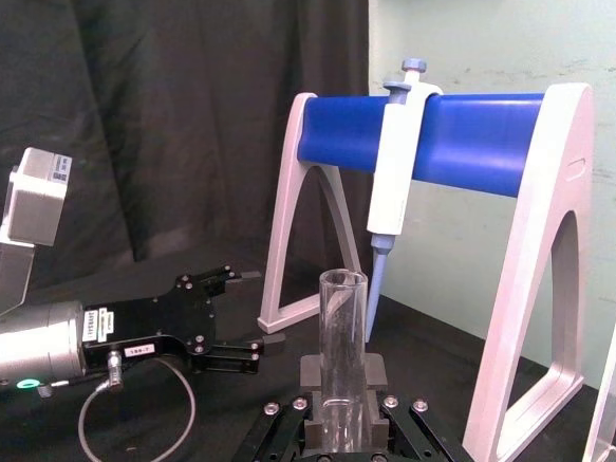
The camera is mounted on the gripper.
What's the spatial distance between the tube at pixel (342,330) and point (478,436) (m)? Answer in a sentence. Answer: It's about 0.227 meters.
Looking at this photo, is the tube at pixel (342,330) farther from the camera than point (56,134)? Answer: no
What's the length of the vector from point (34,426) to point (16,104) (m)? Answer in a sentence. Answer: They're about 0.425 meters apart.
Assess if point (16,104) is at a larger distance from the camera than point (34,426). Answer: yes
